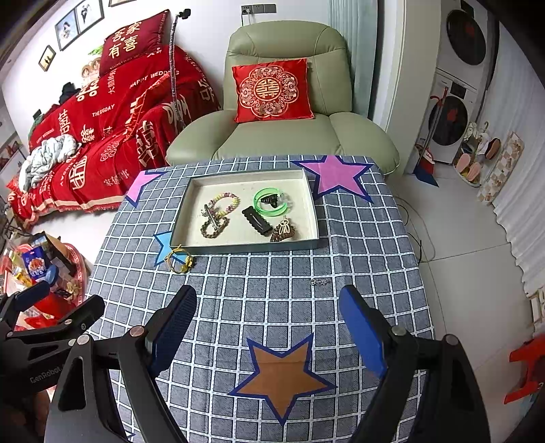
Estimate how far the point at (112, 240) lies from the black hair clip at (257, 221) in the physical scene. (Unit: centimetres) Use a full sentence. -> The 3D distance between the black hair clip at (257, 221) and the point at (112, 240) comes to 39.1cm.
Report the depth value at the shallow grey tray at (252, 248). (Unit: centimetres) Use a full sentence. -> The depth of the shallow grey tray at (252, 248) is 38.7cm.
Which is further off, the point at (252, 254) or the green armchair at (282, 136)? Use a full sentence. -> When the point at (252, 254) and the green armchair at (282, 136) are compared by camera distance, the farther is the green armchair at (282, 136).
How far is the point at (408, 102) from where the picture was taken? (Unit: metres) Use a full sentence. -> Looking through the camera, the point at (408, 102) is about 0.810m away.
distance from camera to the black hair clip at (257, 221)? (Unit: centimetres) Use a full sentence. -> Seen from the camera, the black hair clip at (257, 221) lies at a depth of 43.5cm.
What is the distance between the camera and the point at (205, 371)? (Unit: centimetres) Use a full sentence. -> Measured from the camera, the point at (205, 371) is 27.6cm away.
